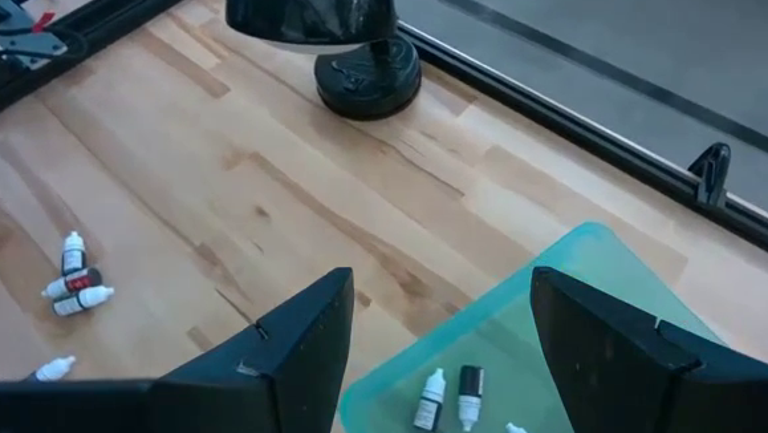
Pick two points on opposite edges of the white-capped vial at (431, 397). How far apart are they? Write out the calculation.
Physical size ≈ 4.9 cm
Endpoints: (423, 430), (440, 368)
Size in pixels = √((440 - 423)² + (430 - 368)²) = 64 px
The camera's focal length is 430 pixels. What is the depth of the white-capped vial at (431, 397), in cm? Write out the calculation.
Depth = focal length · physical size / size in pixels = 430 · 4.9 / 64 = 32.9 cm
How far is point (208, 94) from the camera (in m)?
0.535
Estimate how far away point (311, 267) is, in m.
0.418
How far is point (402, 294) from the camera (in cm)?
40.2
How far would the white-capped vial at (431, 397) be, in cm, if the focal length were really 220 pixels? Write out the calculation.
Depth = focal length · physical size / size in pixels = 220 · 4.9 / 64 = 16.8 cm
